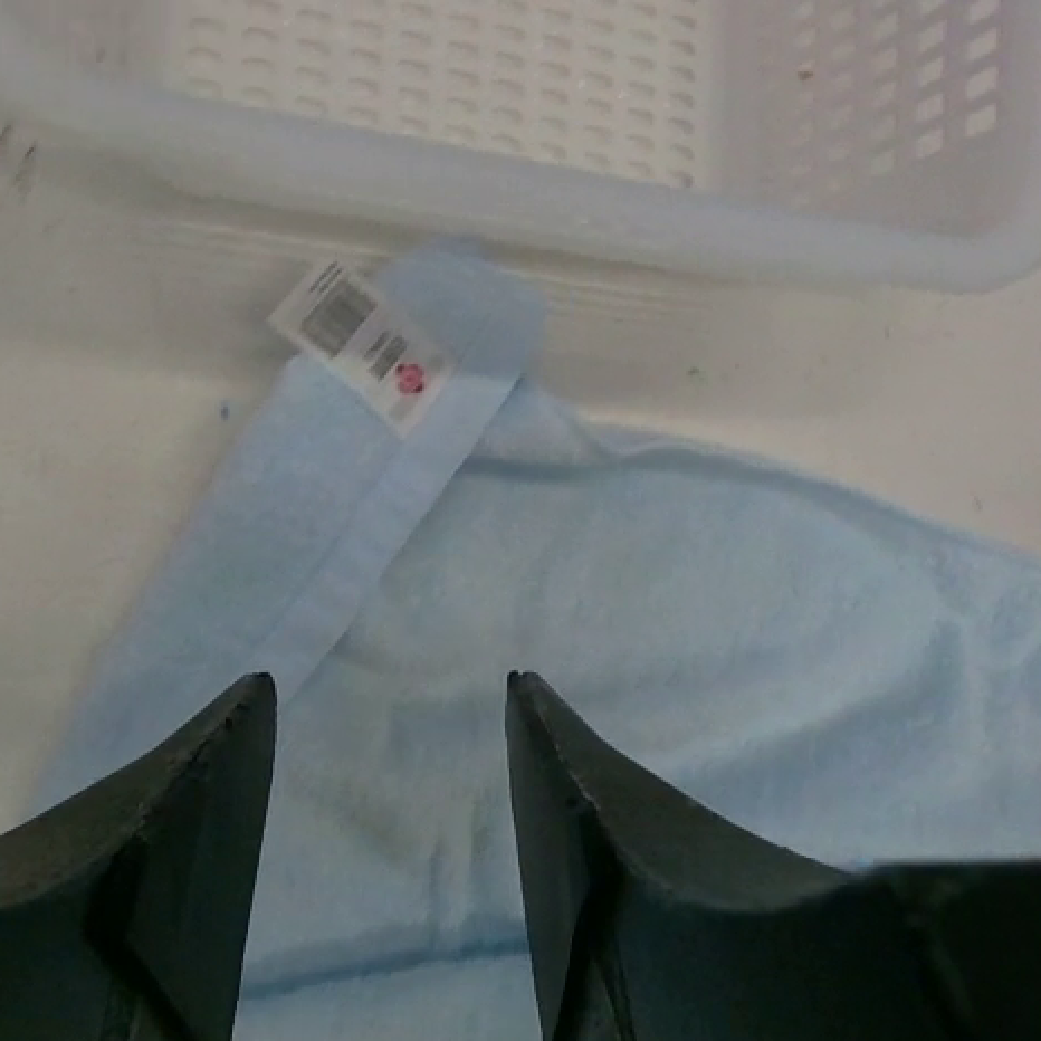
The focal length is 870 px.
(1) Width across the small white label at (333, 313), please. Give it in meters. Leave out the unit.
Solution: 0.027
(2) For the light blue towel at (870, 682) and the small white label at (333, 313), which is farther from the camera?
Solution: light blue towel
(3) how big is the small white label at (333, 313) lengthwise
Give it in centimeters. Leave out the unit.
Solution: 5.3
